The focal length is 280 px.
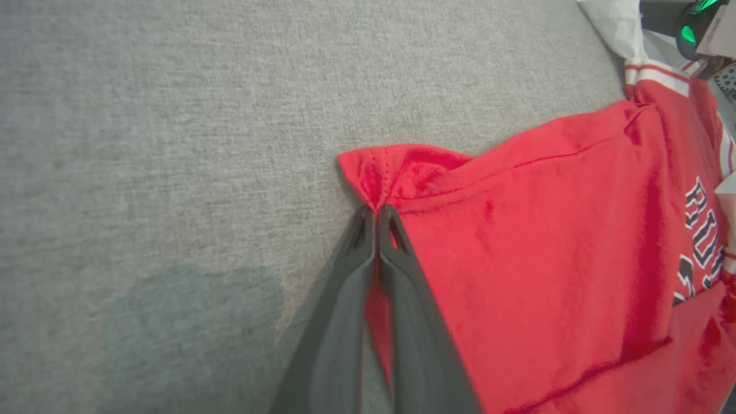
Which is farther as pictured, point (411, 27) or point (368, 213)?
point (411, 27)

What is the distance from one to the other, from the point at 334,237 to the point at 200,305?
4.0 cm

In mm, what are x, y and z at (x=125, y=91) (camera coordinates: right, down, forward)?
(-69, -30, 77)

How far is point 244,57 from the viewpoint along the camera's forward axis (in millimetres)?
93

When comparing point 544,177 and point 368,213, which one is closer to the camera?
point 368,213

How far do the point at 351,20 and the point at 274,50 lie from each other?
1.51 inches

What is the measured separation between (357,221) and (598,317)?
0.406 feet

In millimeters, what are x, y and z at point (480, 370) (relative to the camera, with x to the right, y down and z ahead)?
(40, 60, 96)

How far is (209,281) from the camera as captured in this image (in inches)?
2.90

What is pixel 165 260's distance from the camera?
0.233 feet

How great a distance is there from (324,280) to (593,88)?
0.703ft

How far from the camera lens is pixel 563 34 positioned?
189mm

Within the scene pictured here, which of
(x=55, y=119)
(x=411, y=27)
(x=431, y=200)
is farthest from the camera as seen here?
(x=411, y=27)

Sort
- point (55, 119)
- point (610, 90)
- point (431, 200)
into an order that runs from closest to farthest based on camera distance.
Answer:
point (55, 119)
point (431, 200)
point (610, 90)

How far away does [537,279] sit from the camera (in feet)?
0.38

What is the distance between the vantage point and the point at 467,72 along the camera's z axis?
5.28 inches

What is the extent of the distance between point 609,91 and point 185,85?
0.25 metres

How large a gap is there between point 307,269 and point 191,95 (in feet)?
0.21

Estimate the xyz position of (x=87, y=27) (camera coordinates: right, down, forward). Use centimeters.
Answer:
(-8.2, -5.0, 7.7)

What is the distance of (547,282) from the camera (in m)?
0.12

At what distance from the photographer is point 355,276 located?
7.2 cm

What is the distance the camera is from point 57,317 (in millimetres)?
60
